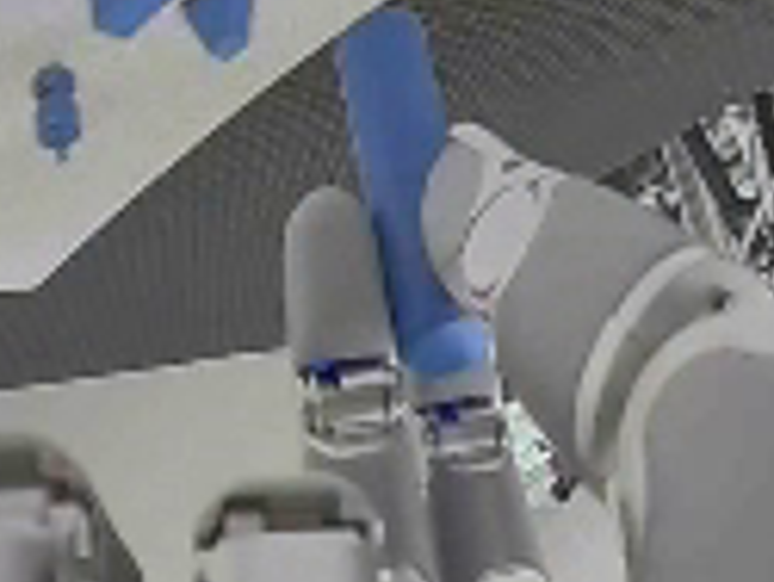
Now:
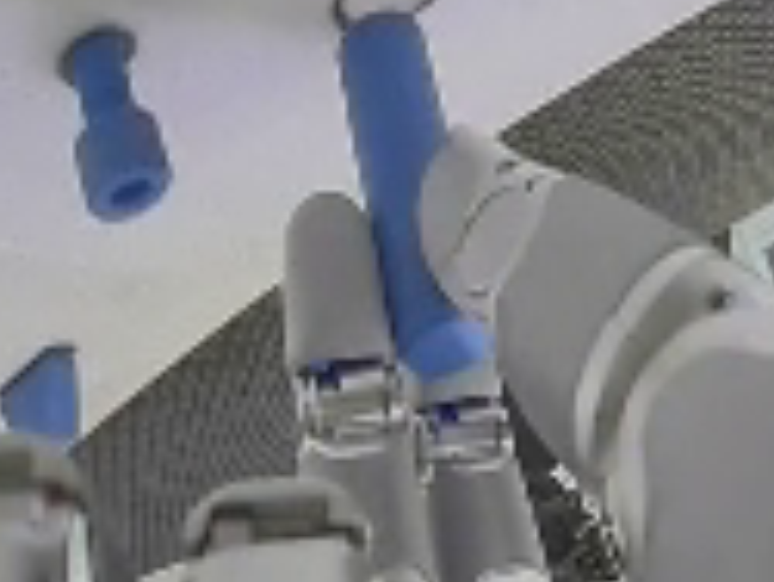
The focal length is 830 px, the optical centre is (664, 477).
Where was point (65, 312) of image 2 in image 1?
out of view
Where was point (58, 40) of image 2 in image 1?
out of view
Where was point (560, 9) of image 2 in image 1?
out of view
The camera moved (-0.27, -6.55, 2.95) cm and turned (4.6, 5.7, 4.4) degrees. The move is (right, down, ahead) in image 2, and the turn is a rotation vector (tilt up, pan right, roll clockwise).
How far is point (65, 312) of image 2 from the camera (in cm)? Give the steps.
Same point in image 1: out of view, so can't triangulate
Depth by eye ≈ 16.0 cm
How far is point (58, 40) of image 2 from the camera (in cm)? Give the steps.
Same point in image 1: out of view, so can't triangulate
Depth by eye ≈ 9.3 cm
